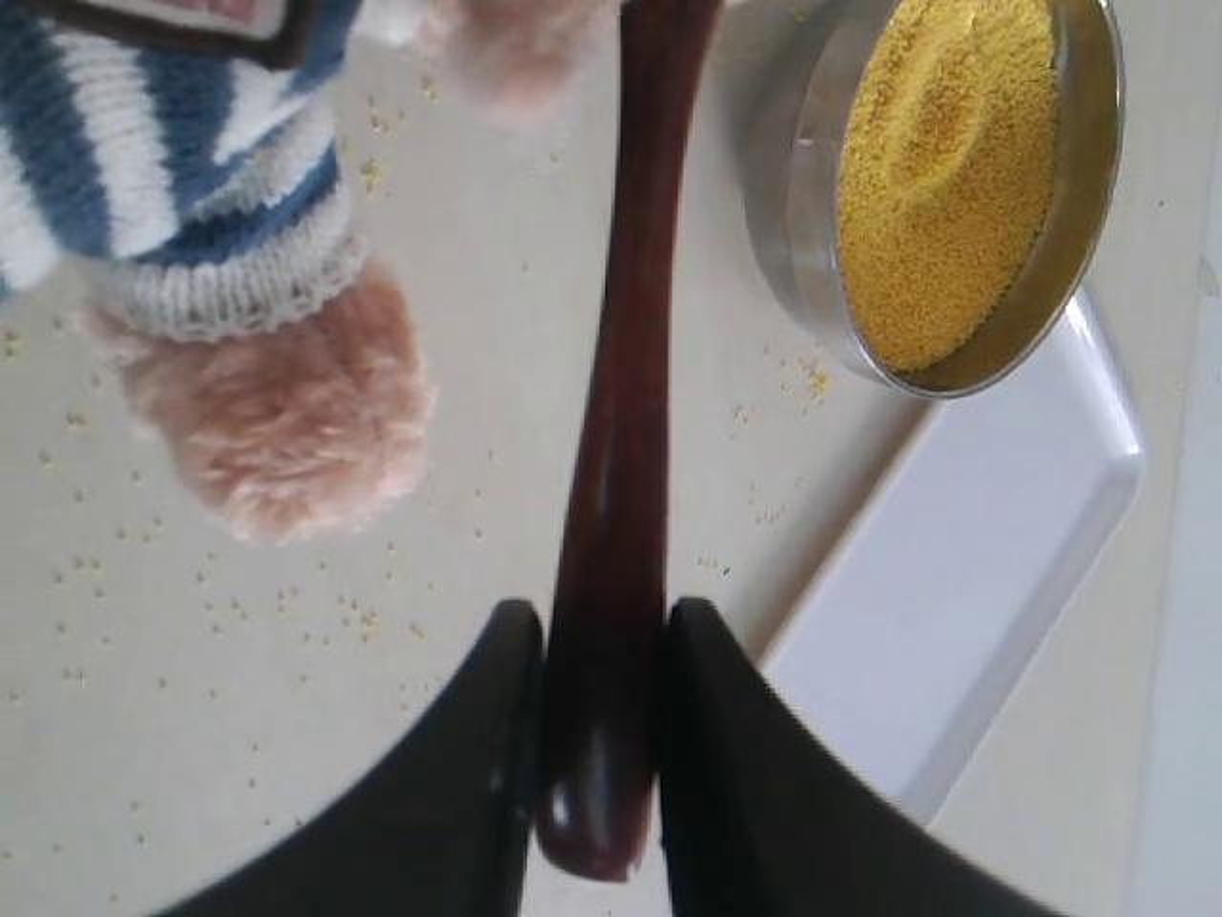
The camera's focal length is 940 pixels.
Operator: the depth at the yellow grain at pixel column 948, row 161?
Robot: 30.8 centimeters
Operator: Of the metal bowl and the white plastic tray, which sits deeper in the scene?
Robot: The white plastic tray
